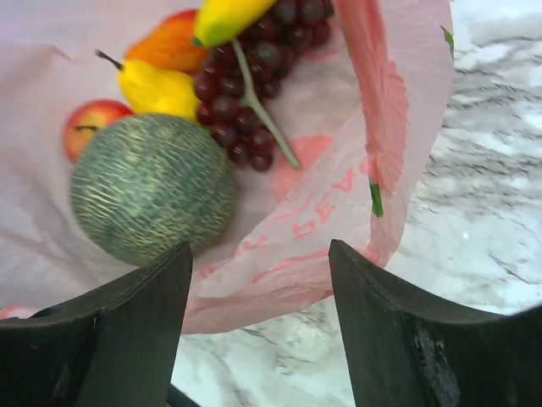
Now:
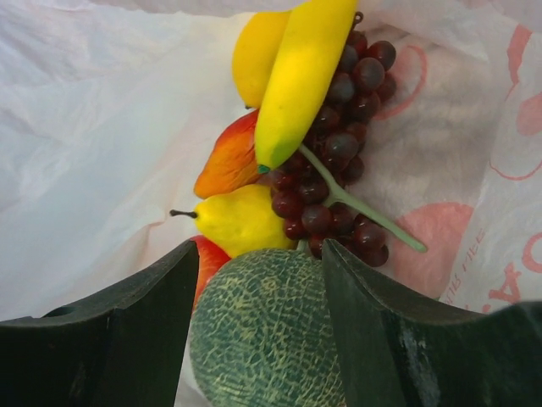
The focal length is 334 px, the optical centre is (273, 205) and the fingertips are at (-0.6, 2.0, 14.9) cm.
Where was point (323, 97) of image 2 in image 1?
[268, 4]
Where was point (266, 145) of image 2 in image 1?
[206, 20]
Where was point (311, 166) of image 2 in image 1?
[237, 66]
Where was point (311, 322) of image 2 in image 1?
[190, 171]
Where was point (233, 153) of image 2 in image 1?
[177, 34]
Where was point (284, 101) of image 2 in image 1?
out of view
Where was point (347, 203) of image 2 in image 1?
[255, 109]
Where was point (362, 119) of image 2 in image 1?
[294, 46]
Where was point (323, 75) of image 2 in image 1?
out of view
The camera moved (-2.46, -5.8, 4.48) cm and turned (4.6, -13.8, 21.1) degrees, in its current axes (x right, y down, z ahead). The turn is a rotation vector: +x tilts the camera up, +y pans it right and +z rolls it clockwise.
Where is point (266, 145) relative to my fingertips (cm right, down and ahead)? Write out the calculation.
In image 1: (206, 20)
Lens distortion: small
Corrected for the turn = (206, 20) rotated by (-4.6, 13.8, -21.1) degrees = (234, 79)
Parallax in y = 79 - 145 = -66 px
Pixels from centre = 79 - 205 = -126 px
Depth = (focal length * move down - pixels from centre * move ahead) / parallax = (334 * (-5.8) - (-126) * 4.48) / (-66) = (-1937.2 - (-564.48)) / (-66) = -1372.72 / (-66) = 20.8 cm
Right of the camera = (x - centre x) * depth / focal length = (266 - 273) * 20.8 / 334 = -0.4 cm
Down from the camera = (y - centre y) * depth / focal length = (145 - 205) * 20.8 / 334 = -3.7 cm
Offset = (right, down, depth) - fingertips = (-0.4, -3.7, 20.8) - (-0.6, 2.0, 14.9) = (0.2, -5.7, 5.9) cm
Is that point where the fingertips would close? no
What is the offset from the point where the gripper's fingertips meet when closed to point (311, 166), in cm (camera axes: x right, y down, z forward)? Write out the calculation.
In image 1: (237, 66)
Lens distortion: small
Corrected for the turn = (237, 66) rotated by (-4.6, 13.8, -21.1) degrees = (275, 104)
Parallax in y = 104 - 166 = -62 px
Pixels from centre = 104 - 205 = -101 px
Depth = (focal length * move down - pixels from centre * move ahead) / parallax = (334 * (-5.8) - (-101) * 4.48) / (-62) = (-1937.2 - (-452.48)) / (-62) = -1484.72 / (-62) = 23.9 cm
Right of the camera = (x - centre x) * depth / focal length = (311 - 273) * 23.9 / 334 = 2.7 cm
Down from the camera = (y - centre y) * depth / focal length = (166 - 205) * 23.9 / 334 = -2.8 cm
Offset = (right, down, depth) - fingertips = (2.7, -2.8, 23.9) - (-0.6, 2.0, 14.9) = (3.3, -4.8, 9.0) cm
Is that point where the fingertips would close? no
